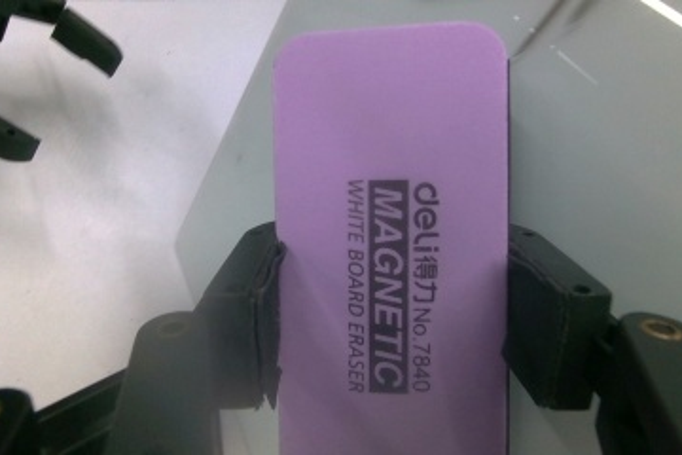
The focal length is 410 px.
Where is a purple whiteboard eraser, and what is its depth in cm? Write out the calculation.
Position in the image: (391, 93)
Endpoints: (281, 238), (506, 238)
Apparent size = 506 - 281 = 225 px
Real size: about 4.8 cm
Distance from the camera = focal length * real size / apparent size = 410 * 4.8 / 225 = 8.7 cm
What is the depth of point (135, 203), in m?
0.267
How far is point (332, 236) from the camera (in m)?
0.089
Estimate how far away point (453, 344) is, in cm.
8.6
